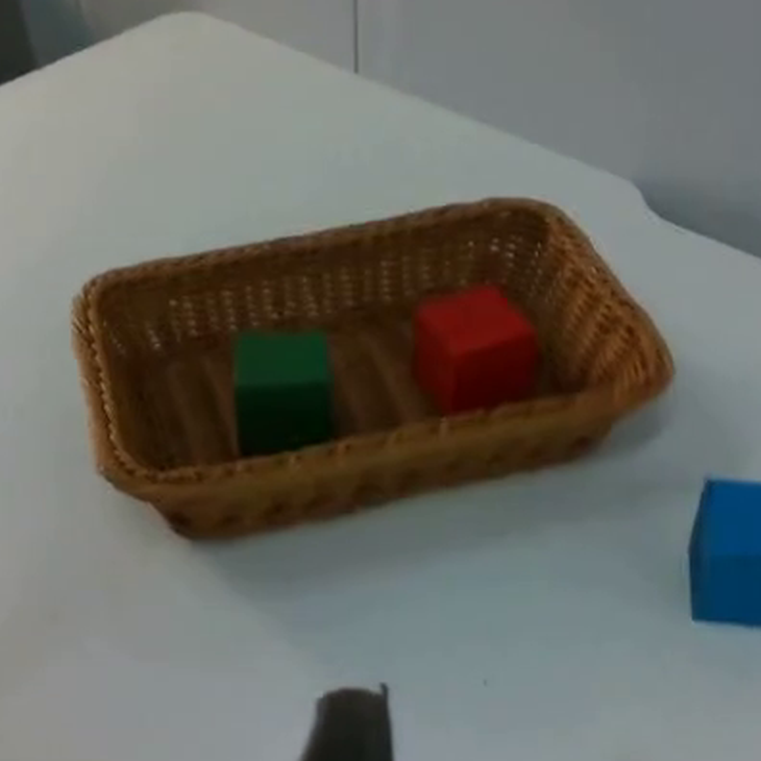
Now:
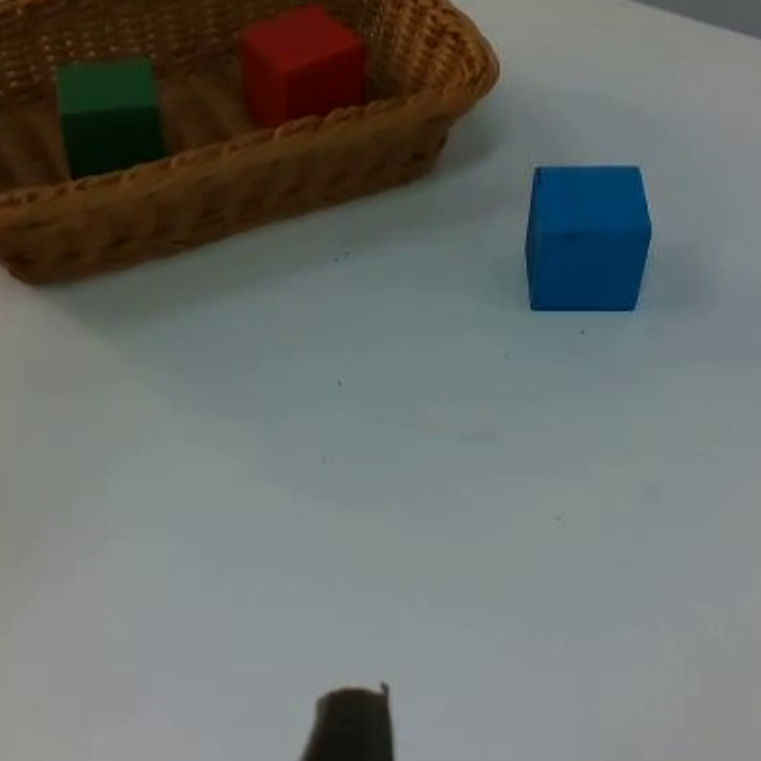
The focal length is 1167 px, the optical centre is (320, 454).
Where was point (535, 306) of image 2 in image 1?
[697, 615]
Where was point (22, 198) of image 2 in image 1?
[192, 476]
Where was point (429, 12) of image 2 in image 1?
[604, 301]
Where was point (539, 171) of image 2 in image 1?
[709, 485]
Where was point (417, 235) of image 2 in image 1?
[577, 521]
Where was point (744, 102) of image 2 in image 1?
out of view
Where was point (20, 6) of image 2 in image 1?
[208, 266]
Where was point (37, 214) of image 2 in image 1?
[205, 492]
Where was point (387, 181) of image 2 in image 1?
[549, 461]
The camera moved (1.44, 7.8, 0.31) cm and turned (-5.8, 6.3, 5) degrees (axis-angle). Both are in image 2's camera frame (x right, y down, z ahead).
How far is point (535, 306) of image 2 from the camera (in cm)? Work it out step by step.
Same point in image 1: (697, 615)
Lens distortion: small
With the camera's turn undone = (697, 615) rotated by (5.8, -6.3, -5) degrees = (564, 466)
Parallax in y = 466 − 306 = 160 px
Pixels from centre = 466 − 454 = 12 px
Depth = (focal length × move down − pixels from centre × move ahead) / parallax = (1167 × 7.8 − 12 × 0.31) / 160 = (9102.6 − 3.72) / 160 = 9098.88 / 160 = 56.9 cm
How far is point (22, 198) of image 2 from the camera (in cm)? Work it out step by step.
Same point in image 1: (192, 476)
Lens distortion: small
With the camera's turn undone = (192, 476) rotated by (5.8, -6.3, -5) degrees = (57, 374)
Parallax in y = 374 − 198 = 176 px
Pixels from centre = 374 − 454 = -80 px
Depth = (focal length × move down − pixels from centre × move ahead) / parallax = (1167 × 7.8 − (-80) × 0.31) / 176 = (9102.6 − (-24.8)) / 176 = 9127.4 / 176 = 51.9 cm
